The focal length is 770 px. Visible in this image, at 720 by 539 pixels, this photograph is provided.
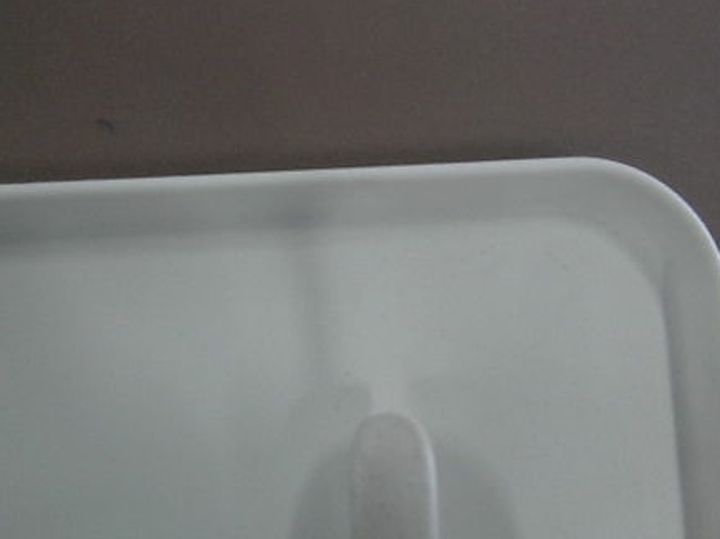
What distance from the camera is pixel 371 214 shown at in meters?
0.179

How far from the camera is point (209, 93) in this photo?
18.0 cm

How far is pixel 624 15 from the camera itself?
0.191 meters

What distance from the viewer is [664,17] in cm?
19.2

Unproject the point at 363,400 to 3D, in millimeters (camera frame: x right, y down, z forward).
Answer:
(1, 30, 176)

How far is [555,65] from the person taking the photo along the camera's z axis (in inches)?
7.42

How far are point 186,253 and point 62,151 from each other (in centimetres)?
3.7

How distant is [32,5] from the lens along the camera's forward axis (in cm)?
17.7

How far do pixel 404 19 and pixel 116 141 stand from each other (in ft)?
0.245

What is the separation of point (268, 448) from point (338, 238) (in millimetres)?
50

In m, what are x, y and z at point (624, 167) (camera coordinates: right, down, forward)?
(0.059, -0.023, 0.174)

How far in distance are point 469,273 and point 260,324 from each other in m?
0.050

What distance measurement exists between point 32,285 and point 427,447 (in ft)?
0.314

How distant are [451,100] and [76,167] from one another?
89 mm

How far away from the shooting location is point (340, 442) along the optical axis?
17.4cm

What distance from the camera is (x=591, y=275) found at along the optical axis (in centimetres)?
18.4

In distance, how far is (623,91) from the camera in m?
0.190

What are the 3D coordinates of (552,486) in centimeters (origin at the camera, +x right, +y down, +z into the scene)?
(4.4, 5.0, 17.8)
